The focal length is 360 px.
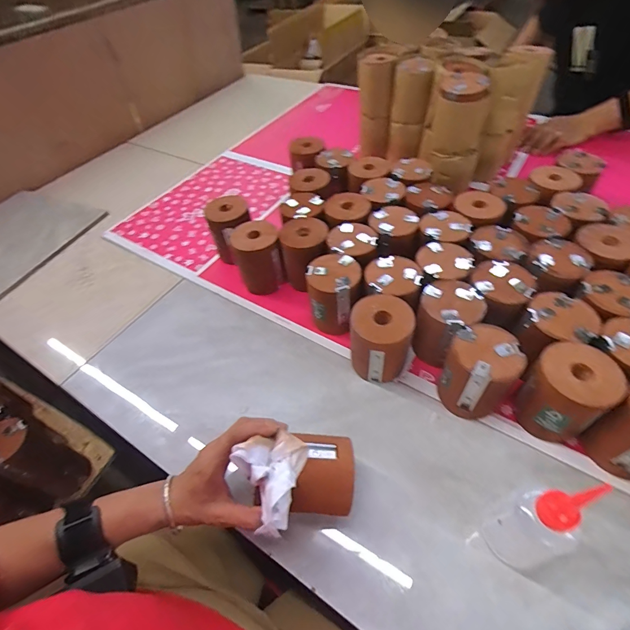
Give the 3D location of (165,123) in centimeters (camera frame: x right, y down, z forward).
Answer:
(-51.9, -66.4, 123.8)

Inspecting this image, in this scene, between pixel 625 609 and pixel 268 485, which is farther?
pixel 625 609

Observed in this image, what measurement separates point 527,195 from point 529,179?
3.8cm

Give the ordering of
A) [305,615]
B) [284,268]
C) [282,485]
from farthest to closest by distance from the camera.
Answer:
[284,268], [305,615], [282,485]

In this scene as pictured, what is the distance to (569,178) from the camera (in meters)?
0.61

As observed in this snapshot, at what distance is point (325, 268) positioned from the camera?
20.48 inches

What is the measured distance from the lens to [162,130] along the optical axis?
4.021ft

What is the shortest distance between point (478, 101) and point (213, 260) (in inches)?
21.98

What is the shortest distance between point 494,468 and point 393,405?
137mm

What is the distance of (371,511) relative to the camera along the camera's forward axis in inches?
15.96

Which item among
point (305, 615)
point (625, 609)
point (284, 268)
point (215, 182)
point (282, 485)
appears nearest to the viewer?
point (282, 485)

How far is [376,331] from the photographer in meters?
0.44

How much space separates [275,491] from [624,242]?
0.57 m

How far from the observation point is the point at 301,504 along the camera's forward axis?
0.35 meters

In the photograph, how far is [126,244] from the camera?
75.8 centimetres

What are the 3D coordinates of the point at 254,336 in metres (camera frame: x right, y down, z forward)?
(-0.098, 0.035, 0.577)

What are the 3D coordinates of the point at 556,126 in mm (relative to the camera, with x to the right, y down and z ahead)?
(635, -496, 935)

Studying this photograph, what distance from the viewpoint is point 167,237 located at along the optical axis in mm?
766

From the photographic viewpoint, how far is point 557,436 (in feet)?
1.42

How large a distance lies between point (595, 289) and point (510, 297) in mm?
106

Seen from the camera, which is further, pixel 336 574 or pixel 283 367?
pixel 283 367

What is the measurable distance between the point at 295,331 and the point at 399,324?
0.19 metres

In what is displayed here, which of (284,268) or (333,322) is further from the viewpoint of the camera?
(284,268)
